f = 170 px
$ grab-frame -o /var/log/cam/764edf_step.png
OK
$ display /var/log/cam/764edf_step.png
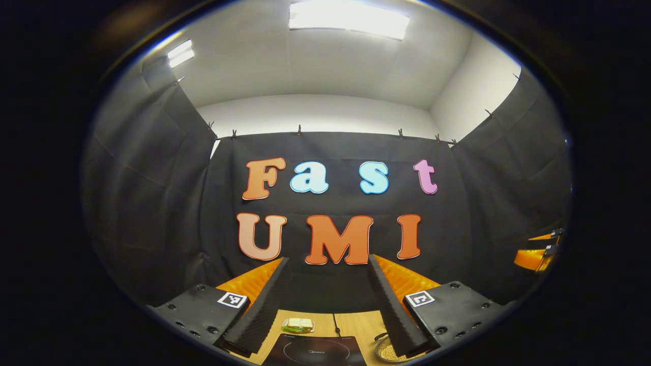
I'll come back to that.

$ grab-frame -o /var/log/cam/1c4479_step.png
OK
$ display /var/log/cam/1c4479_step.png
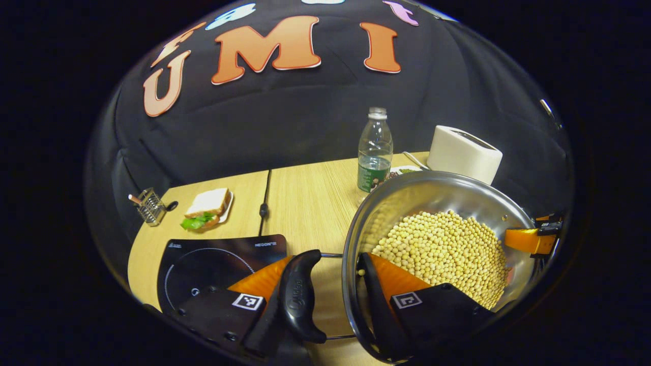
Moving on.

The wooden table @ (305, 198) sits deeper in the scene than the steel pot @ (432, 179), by 201 millimeters.
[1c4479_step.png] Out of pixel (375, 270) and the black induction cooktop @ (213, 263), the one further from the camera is the black induction cooktop @ (213, 263).
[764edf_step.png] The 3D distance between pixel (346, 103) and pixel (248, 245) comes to 2525 millimeters.
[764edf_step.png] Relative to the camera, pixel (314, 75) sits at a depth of 1983 millimeters.
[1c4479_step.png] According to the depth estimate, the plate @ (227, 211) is 350 millimeters from the camera.
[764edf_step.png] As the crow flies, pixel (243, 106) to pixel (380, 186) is 2643 millimeters.
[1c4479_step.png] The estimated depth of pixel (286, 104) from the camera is 464 millimeters.
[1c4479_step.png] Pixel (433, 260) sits 145 millimeters from the camera.
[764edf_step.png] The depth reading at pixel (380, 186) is 922 millimeters.
